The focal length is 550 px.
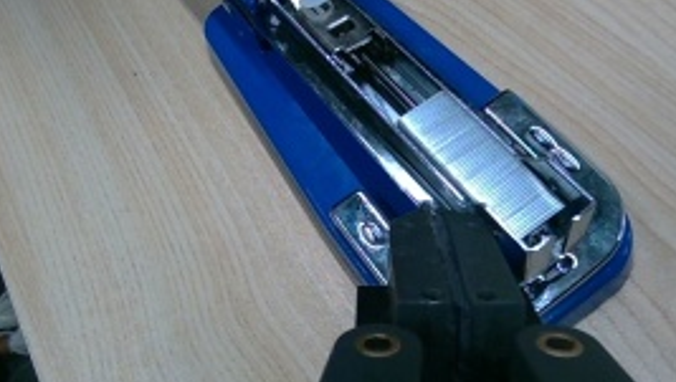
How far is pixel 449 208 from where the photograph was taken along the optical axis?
3.71 inches

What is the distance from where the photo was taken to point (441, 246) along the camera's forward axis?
8.8 centimetres

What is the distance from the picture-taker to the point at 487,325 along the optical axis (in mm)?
73

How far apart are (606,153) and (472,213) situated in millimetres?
62

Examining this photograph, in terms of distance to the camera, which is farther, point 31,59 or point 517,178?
point 31,59

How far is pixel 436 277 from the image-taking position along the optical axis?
0.080m

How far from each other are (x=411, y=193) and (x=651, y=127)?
0.263 feet

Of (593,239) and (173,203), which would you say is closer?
(593,239)

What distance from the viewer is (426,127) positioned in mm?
112

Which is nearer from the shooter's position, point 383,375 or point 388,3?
point 383,375

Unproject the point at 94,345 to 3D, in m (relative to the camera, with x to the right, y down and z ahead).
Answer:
(-0.059, 0.038, 0.138)

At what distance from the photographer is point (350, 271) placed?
13.3 centimetres

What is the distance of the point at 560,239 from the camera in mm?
102

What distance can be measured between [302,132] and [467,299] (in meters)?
0.081

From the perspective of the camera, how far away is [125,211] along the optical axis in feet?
0.515

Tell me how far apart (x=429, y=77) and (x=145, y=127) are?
0.303 feet

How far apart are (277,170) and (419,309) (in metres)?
0.086

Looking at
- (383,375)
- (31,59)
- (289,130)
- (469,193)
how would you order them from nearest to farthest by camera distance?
(383,375), (469,193), (289,130), (31,59)

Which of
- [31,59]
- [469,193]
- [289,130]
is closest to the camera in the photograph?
[469,193]

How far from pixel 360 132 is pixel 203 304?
0.057m

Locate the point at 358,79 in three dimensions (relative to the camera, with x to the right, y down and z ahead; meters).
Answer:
(0.005, -0.025, 0.125)

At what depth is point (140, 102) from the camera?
0.176 meters

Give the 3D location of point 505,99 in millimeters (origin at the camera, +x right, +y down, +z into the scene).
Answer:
(41, -22, 131)
